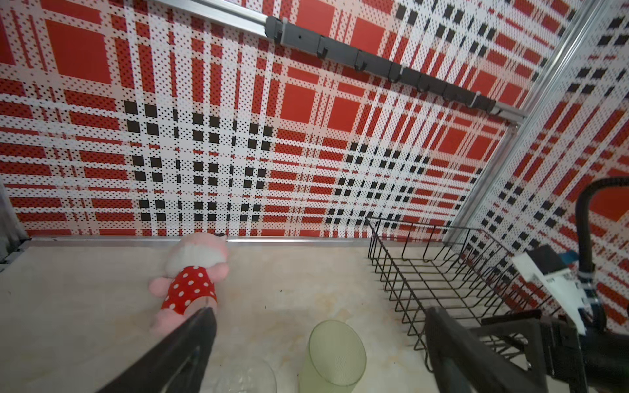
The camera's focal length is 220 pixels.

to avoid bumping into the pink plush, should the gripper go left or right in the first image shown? right
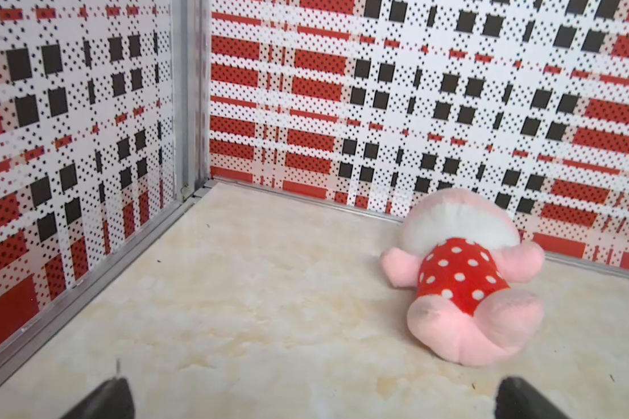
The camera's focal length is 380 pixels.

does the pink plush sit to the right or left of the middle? right
